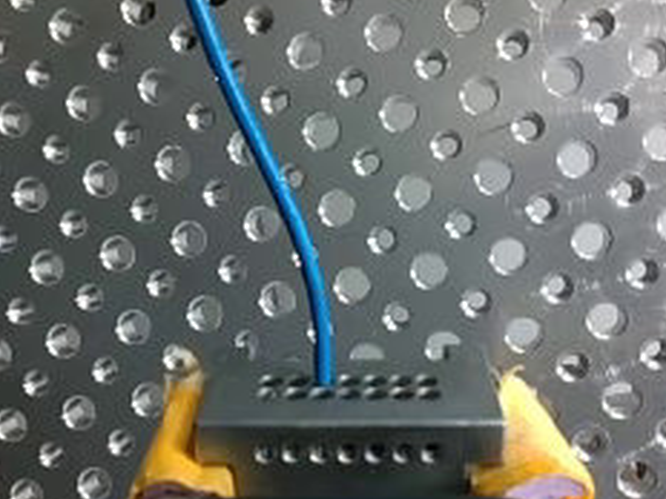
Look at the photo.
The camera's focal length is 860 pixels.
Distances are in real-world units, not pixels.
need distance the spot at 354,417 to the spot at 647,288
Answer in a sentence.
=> The spot at 354,417 and the spot at 647,288 sit about 12.3cm from each other.
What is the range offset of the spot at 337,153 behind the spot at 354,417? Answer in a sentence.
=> Along the viewing axis, the spot at 337,153 lies beyond the spot at 354,417 by 10.7cm.
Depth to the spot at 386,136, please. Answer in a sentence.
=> The camera sees the spot at 386,136 at a depth of 21.8cm.
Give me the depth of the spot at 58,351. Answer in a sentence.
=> In camera coordinates, the spot at 58,351 has a depth of 23.4cm.
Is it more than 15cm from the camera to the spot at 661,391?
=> Yep
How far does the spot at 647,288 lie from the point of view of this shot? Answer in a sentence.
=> The spot at 647,288 is at a depth of 21.1cm.
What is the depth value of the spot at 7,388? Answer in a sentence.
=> Measured from the camera, the spot at 7,388 is 23.6cm away.
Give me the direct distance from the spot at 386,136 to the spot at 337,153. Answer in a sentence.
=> The vector from the spot at 386,136 to the spot at 337,153 has a length of 1.3cm.
